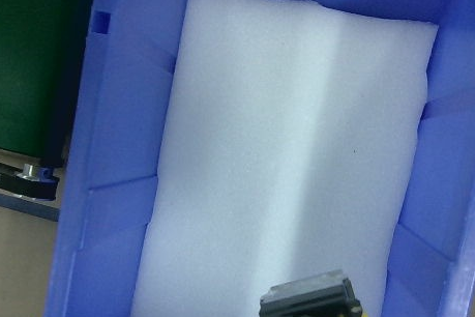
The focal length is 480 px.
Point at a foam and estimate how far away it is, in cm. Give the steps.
Pixel: (297, 97)
Endpoints: (159, 162), (400, 206)
Span in pixels = √((400 − 159)² + (206 − 162)²) = 245 px
True span ≈ 15.8 cm
Distance from the camera = focal length × true span ÷ span in pixels = 480 × 15.8 ÷ 245 = 31.0 cm
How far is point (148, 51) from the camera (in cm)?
26.6
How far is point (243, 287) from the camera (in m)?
0.32
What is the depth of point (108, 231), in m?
0.25
